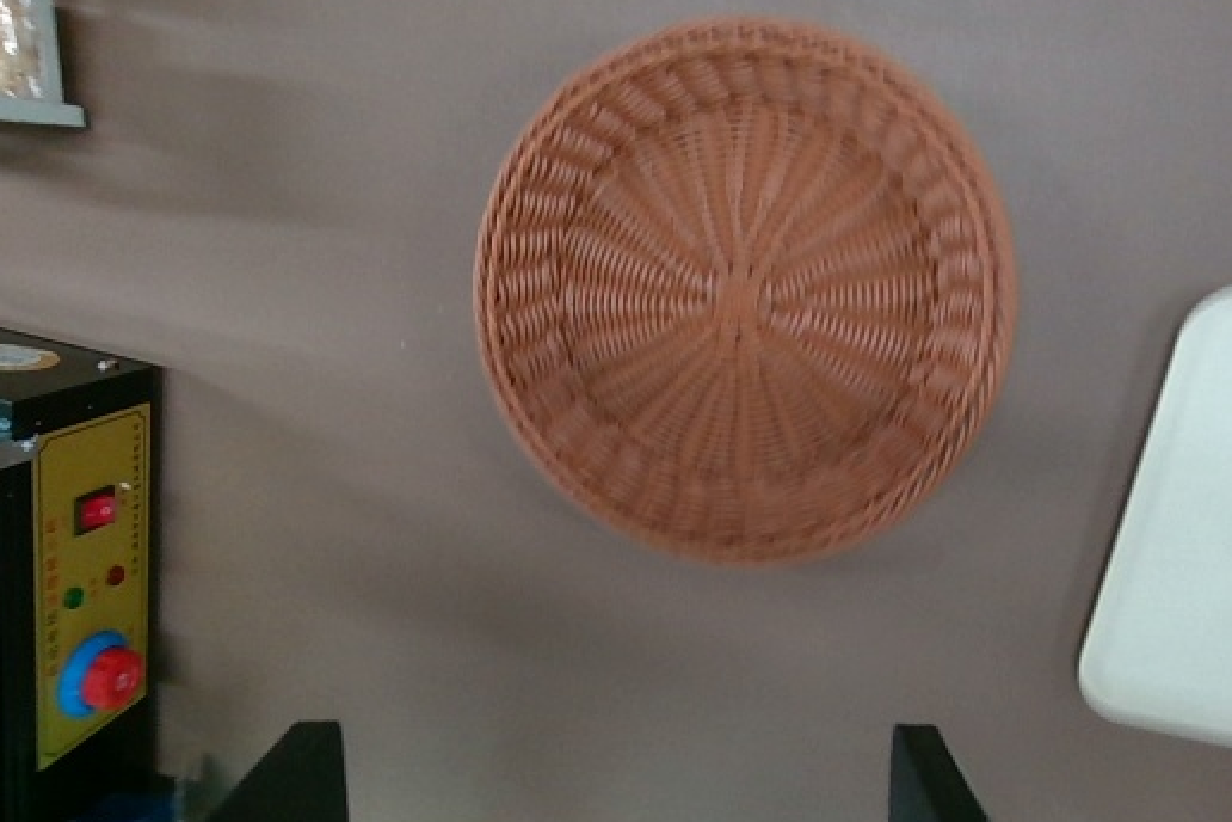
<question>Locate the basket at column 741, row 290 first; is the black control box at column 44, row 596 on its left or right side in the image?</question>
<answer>left</answer>
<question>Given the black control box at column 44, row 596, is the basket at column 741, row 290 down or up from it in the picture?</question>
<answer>up</answer>
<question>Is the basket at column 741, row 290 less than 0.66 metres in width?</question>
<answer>yes</answer>
